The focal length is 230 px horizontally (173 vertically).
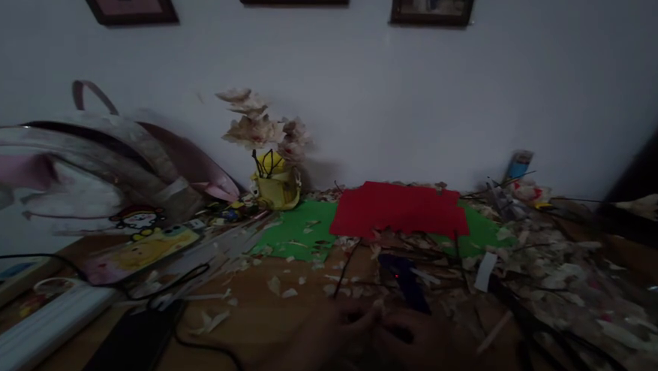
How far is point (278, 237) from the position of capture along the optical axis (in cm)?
52.5

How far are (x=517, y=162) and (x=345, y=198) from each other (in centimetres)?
47.1

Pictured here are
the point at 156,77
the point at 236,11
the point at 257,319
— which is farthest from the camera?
the point at 156,77

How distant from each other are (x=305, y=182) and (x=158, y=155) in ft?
1.074

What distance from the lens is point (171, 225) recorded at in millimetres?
559

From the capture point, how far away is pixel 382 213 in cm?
53.7

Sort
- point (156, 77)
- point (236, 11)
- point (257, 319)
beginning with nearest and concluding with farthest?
point (257, 319) < point (236, 11) < point (156, 77)

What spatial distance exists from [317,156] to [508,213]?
21.28 inches

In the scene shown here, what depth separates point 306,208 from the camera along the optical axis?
0.619 meters

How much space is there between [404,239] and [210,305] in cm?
35.2

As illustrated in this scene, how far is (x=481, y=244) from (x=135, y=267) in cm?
62.7

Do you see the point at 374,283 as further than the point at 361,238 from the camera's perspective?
No

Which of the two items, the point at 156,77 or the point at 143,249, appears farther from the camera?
the point at 156,77

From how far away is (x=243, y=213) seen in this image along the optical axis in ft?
1.942

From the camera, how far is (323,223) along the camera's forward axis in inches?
21.76

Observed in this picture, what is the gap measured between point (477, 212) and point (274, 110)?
24.15 inches

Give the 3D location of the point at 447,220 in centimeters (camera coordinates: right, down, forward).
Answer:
(26.9, 10.5, 50.4)

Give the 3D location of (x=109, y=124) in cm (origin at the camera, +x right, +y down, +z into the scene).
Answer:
(-39.2, -15.1, 48.0)

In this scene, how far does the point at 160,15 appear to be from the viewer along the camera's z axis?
0.470 meters

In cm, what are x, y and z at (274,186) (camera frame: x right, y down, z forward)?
(-12.5, 0.0, 58.2)

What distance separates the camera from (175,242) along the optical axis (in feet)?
1.683

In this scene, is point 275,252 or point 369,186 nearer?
point 275,252

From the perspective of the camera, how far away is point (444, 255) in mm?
437
